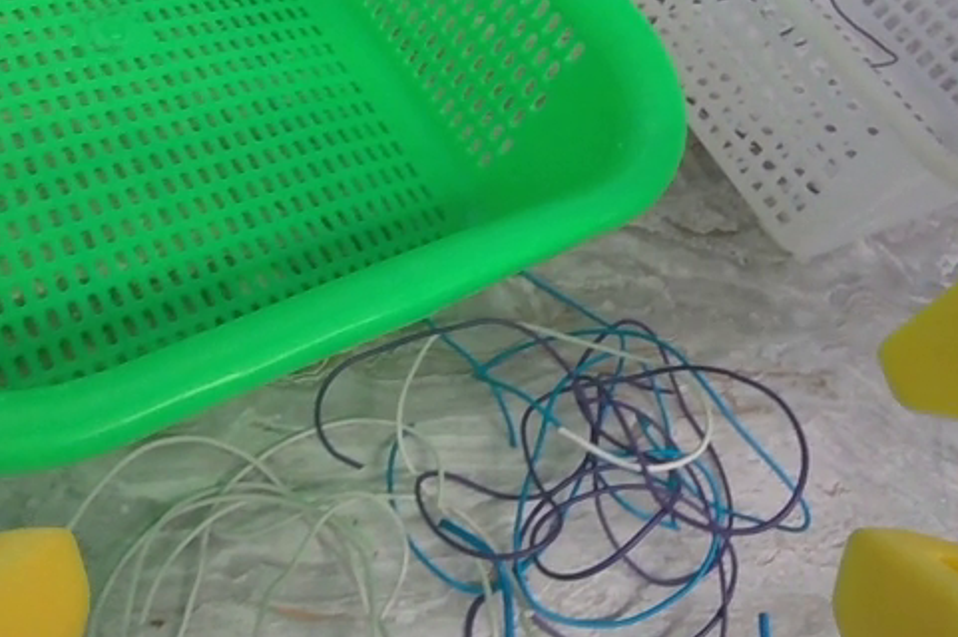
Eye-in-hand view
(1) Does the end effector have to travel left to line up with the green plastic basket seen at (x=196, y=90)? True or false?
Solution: true
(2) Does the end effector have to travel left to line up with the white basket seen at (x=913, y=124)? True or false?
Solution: false
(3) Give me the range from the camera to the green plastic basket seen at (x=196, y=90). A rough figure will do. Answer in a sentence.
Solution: That's 31 cm.
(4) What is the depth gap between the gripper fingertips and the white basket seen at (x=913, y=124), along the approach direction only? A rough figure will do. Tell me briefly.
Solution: About 20 cm along the axis.
